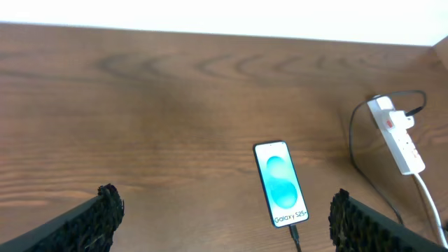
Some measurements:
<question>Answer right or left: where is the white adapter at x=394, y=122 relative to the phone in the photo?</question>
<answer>Right.</answer>
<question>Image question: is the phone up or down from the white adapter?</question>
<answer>Down.</answer>
